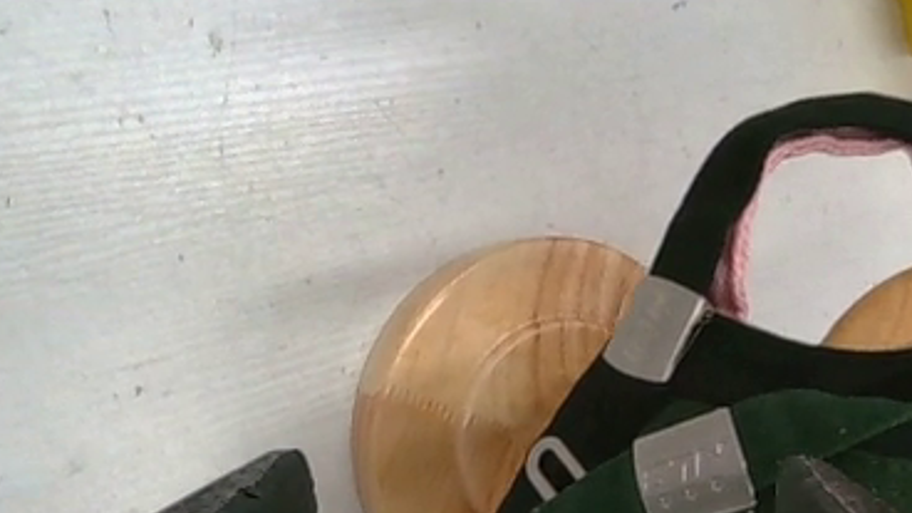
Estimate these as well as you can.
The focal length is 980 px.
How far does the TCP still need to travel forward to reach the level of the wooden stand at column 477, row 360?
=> Approx. 145mm
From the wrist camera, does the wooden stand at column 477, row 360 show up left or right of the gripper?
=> Left
